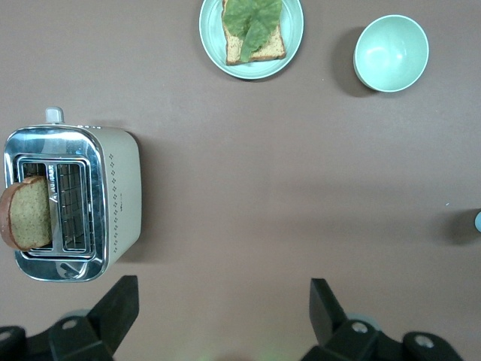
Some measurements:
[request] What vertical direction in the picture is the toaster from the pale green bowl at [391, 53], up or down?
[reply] down
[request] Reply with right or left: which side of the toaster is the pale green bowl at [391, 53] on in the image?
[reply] right
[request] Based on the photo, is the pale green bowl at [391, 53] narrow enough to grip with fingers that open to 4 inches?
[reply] no
